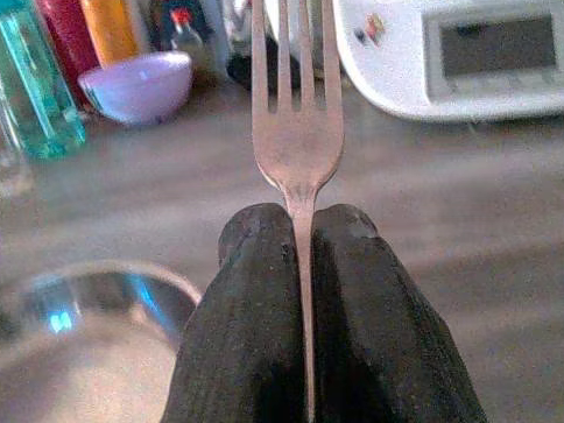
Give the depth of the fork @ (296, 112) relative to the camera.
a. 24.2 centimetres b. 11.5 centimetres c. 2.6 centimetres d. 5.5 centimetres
b.
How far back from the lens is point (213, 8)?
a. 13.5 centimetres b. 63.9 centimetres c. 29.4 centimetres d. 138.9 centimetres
b.
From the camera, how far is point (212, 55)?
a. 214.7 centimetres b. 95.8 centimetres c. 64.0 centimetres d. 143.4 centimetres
c.
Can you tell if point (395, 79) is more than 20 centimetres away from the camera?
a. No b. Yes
b.
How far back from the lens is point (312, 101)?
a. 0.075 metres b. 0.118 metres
b.
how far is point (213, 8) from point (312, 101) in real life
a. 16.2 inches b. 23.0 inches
b.
